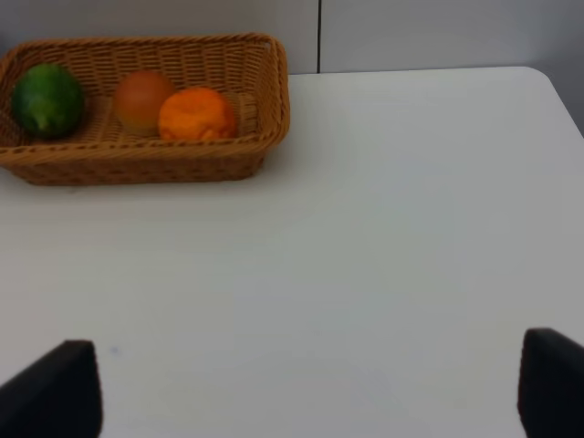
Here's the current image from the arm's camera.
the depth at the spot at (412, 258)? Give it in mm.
About 474 mm
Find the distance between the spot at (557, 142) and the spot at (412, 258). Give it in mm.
About 228 mm
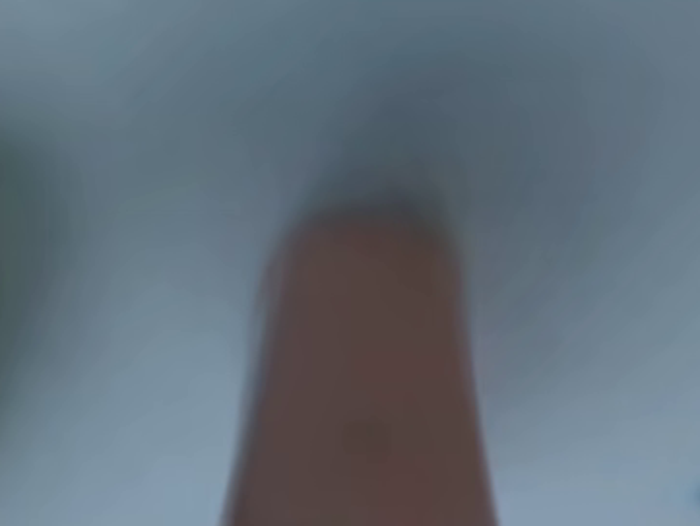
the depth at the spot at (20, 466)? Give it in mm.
About 186 mm
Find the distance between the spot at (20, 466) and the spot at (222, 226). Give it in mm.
About 51 mm
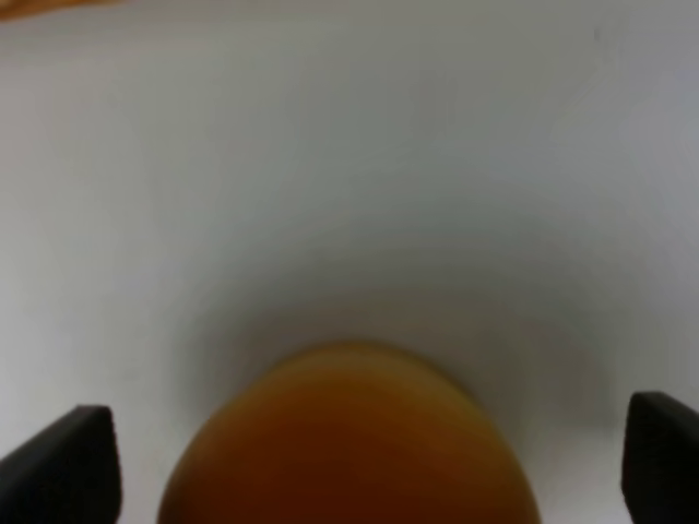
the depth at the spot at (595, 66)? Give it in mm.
About 127 mm
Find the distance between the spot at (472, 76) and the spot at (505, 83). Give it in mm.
About 6 mm
